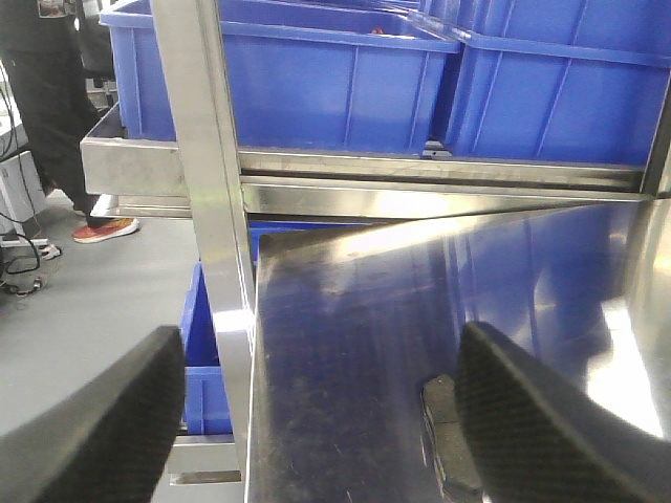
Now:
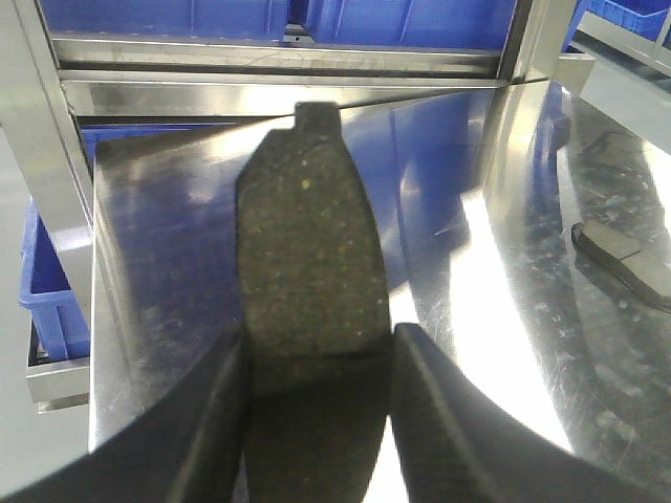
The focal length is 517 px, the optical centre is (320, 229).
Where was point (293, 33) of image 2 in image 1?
[431, 148]
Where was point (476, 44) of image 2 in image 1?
[617, 159]
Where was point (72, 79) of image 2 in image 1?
[250, 182]
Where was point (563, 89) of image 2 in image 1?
out of view
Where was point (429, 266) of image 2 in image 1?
[565, 368]
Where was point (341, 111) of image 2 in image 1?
[476, 217]
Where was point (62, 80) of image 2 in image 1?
[242, 183]
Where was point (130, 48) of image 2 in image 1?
[296, 160]
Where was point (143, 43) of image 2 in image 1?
[306, 156]
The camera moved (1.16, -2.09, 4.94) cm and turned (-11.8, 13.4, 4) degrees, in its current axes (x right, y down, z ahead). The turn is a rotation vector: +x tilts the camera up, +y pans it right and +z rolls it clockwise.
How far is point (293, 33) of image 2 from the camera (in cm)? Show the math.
Same point in image 1: (431, 148)
Lens distortion: small
With the camera's turn undone = (431, 148) rotated by (11.8, -13.4, -4) degrees = (301, 33)
Disparity in x = 301 - 293 = 8 px, too small to triangulate
Estimated depth ~ 72.4 cm
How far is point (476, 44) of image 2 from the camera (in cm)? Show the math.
Same point in image 1: (617, 159)
Lens distortion: small
With the camera's turn undone = (617, 159) rotated by (11.8, -13.4, -4) degrees = (475, 42)
Disparity in y = 42 - 44 = -2 px, too small to triangulate
Estimated depth ~ 77.4 cm
